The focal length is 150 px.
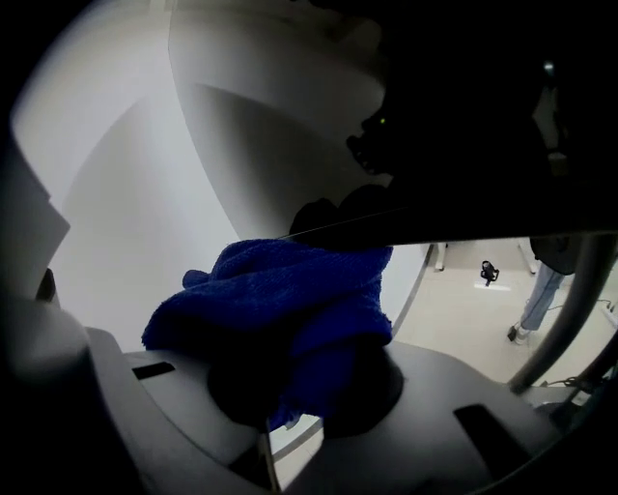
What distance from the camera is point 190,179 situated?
0.975ft

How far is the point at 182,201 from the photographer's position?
28.9 centimetres

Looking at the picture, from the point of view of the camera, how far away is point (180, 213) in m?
0.289

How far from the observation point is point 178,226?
0.288 m

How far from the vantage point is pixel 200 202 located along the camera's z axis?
0.316 metres

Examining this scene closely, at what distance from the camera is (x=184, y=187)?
11.43 inches
